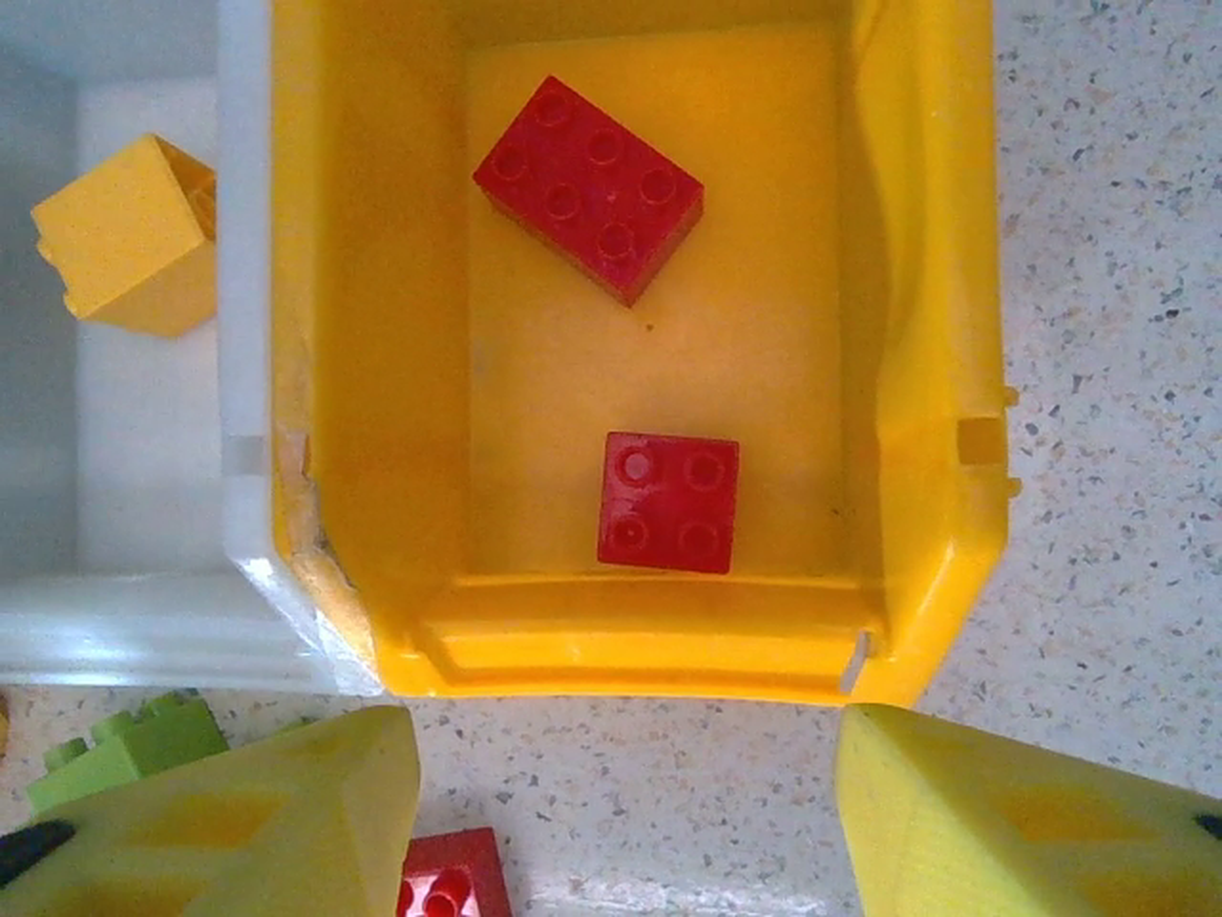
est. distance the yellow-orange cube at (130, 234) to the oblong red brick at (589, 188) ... 11cm
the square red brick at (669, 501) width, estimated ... 3cm
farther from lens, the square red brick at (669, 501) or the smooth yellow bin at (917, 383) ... the square red brick
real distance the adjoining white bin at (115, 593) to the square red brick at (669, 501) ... 13cm
